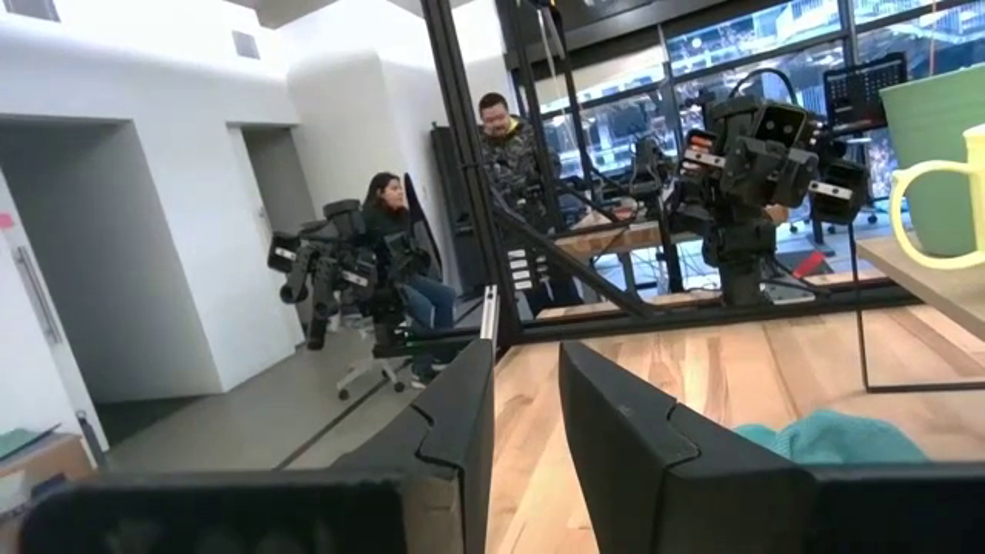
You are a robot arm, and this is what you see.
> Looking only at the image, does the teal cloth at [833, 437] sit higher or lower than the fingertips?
lower
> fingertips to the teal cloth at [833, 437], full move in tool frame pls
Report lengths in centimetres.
20.4 cm right / 14.9 cm down / 15.9 cm forward
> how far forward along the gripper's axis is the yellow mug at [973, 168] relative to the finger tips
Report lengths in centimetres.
16.1 cm
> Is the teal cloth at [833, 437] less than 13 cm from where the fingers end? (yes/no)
no
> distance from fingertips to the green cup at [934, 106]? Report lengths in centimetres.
35.6 cm
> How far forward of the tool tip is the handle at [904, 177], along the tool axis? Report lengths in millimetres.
173 mm
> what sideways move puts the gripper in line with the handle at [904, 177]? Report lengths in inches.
8.4 in right
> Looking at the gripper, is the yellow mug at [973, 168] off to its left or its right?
right
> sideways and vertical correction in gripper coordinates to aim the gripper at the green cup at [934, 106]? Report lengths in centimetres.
26.7 cm right / 4.5 cm up
